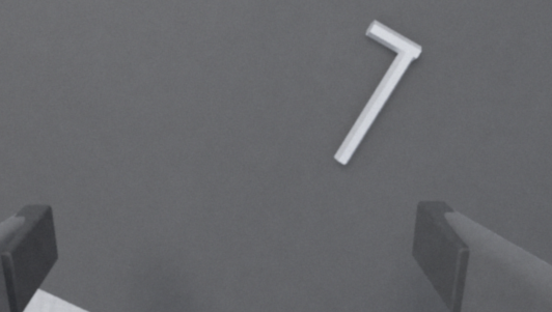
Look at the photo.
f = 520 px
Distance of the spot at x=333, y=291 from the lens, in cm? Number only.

23.9

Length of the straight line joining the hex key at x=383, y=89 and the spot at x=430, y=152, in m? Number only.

0.036

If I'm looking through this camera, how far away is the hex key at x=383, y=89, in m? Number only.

0.207

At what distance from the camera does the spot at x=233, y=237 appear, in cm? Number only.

22.8

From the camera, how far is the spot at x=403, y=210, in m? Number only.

0.229

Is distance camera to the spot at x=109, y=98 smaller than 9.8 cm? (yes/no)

no

